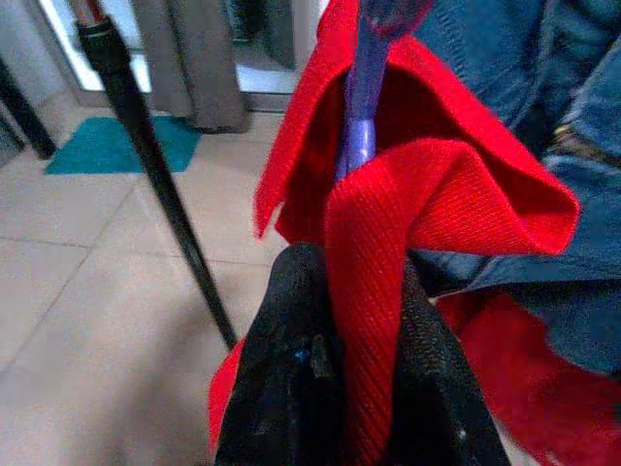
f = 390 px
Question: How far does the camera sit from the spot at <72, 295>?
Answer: 955 millimeters

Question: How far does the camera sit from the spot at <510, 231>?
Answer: 83 millimeters

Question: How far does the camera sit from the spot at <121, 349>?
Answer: 862 millimeters

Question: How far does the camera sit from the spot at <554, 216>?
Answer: 98 millimeters

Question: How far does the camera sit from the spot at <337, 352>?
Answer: 61 millimeters

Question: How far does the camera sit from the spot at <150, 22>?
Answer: 1056 millimeters

